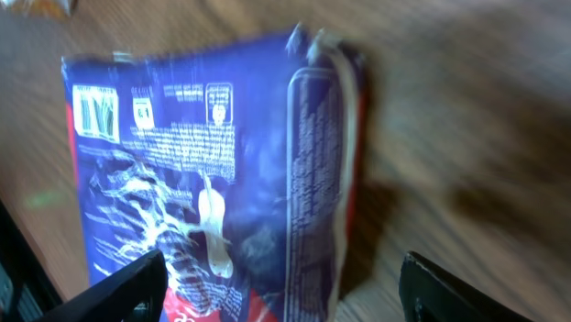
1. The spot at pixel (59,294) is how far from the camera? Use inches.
13.1 inches
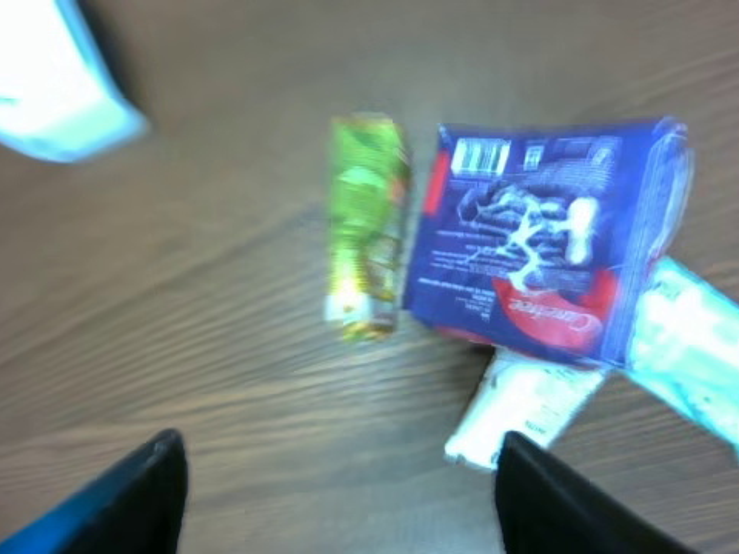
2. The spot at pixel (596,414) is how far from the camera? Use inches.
13.0 inches
